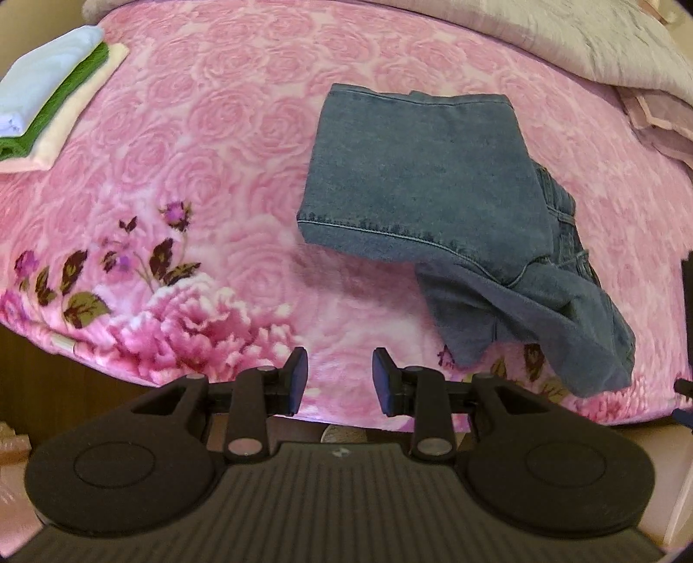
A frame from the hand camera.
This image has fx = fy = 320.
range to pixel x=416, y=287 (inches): 14.8
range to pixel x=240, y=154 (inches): 15.9
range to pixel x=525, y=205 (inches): 12.1
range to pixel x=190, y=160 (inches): 15.4
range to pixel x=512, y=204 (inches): 12.1
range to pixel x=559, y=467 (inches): 1.9
